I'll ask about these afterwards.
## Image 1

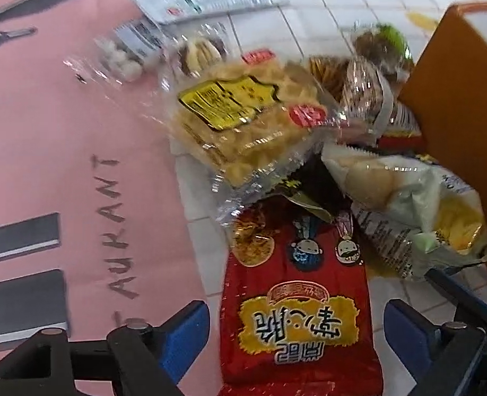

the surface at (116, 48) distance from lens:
28.7 cm
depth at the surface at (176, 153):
26.1 cm
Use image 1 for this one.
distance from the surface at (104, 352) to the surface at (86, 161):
19.5 cm
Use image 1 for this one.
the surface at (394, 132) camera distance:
24.9 cm
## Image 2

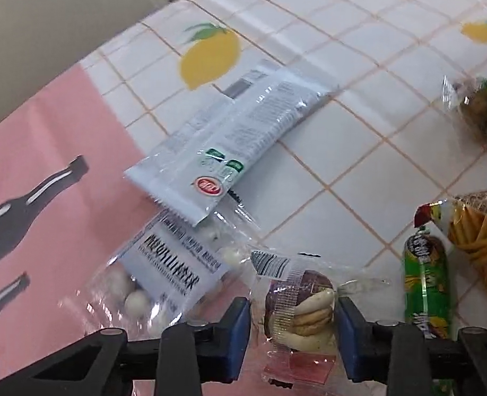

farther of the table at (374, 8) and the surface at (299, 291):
the table at (374, 8)
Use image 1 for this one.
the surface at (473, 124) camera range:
21.0 cm
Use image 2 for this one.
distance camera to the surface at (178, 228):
20.2 cm
